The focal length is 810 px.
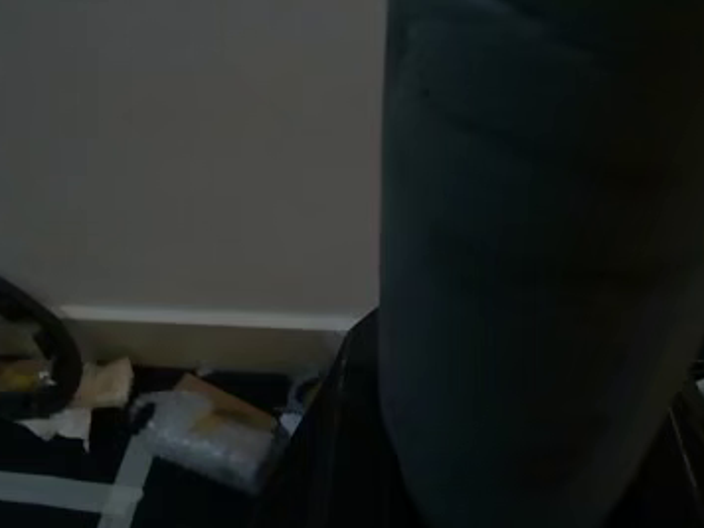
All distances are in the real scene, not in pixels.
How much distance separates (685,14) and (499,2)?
1.2 cm

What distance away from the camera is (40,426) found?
84.3cm

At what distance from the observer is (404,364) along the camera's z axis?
0.201ft

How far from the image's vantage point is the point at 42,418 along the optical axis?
845mm

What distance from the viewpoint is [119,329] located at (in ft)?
2.786

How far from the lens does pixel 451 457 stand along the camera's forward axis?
6.2 centimetres

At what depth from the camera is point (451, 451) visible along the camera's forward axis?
0.201ft

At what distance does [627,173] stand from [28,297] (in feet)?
2.777

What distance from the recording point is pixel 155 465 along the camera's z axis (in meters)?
0.813

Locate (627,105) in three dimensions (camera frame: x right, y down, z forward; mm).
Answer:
(18, -10, 51)

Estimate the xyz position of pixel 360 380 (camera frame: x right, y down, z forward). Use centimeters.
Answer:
(0.1, 1.1, 7.3)

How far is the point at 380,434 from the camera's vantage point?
0.069m

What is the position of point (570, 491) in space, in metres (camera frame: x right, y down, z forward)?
(0.017, 0.018, 0.062)

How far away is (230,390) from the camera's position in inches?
33.59
